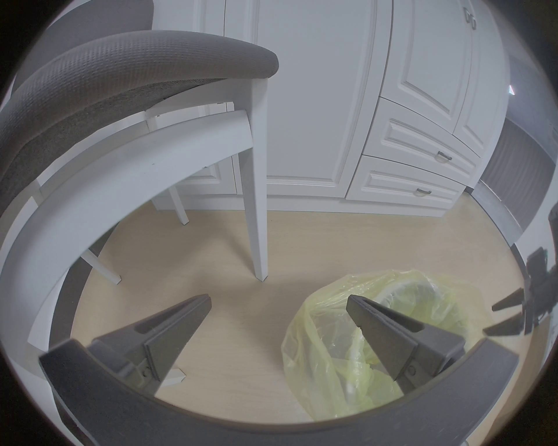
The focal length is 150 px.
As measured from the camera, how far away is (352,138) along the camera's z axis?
1.253ft

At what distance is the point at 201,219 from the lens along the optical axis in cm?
55.0

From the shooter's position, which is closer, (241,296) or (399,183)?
(241,296)

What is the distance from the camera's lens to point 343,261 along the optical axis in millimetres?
457

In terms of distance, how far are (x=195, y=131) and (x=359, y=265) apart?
0.524 meters

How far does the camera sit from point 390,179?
1.577 ft

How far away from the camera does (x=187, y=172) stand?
0.321 ft

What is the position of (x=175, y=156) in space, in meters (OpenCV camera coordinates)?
(-0.067, -0.043, 0.081)

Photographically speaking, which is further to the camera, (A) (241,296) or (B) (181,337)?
(A) (241,296)

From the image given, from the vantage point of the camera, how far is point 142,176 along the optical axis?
0.067 m

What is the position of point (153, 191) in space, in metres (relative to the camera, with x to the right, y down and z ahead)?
(-0.081, -0.021, 0.080)

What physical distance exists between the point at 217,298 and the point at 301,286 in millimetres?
228

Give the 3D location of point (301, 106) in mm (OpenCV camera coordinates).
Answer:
(59, -298, 321)

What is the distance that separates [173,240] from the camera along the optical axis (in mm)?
472

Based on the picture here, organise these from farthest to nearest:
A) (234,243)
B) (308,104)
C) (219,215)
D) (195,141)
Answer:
(219,215), (234,243), (308,104), (195,141)

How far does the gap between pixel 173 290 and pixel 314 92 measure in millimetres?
643

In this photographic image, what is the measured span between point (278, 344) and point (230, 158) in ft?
1.686

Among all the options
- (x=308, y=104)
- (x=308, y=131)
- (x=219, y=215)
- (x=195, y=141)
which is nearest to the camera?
(x=195, y=141)

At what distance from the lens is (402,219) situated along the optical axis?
62.2 cm

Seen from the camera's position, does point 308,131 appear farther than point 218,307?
Yes

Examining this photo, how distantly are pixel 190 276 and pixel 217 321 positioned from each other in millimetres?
154

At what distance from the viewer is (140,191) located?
0.229 ft

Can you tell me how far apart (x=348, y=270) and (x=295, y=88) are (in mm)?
527
